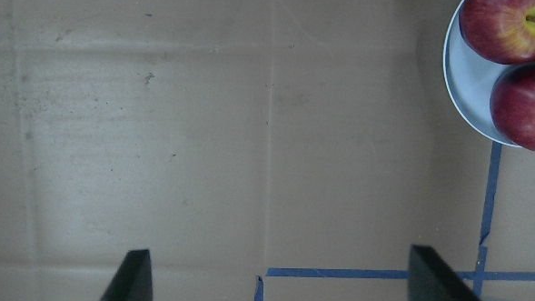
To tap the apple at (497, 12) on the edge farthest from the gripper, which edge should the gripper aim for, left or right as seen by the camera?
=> right
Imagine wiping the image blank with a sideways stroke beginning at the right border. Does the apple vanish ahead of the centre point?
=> yes
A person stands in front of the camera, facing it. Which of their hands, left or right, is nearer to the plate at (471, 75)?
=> left
